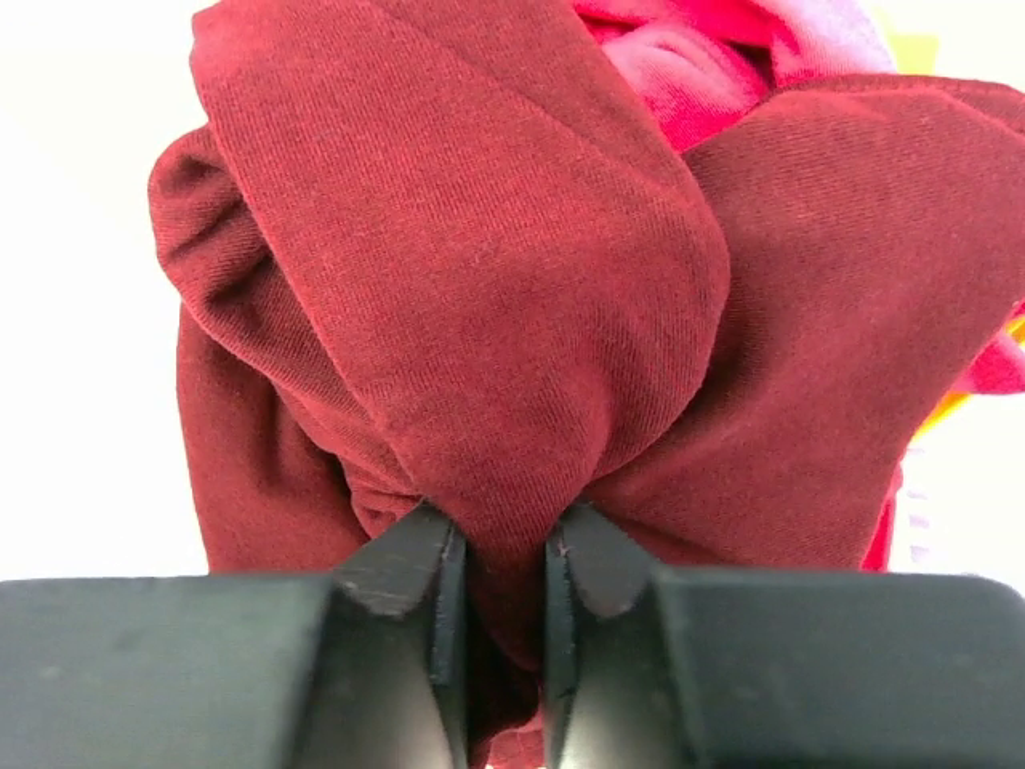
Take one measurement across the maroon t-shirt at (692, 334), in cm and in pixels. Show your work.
True span ≈ 17.8 cm
Endpoints: (180, 334), (993, 334)
Span in the image = 993 - 180 = 813 px
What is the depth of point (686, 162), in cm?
11.2
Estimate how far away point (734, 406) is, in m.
0.12
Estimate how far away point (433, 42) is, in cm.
10.1
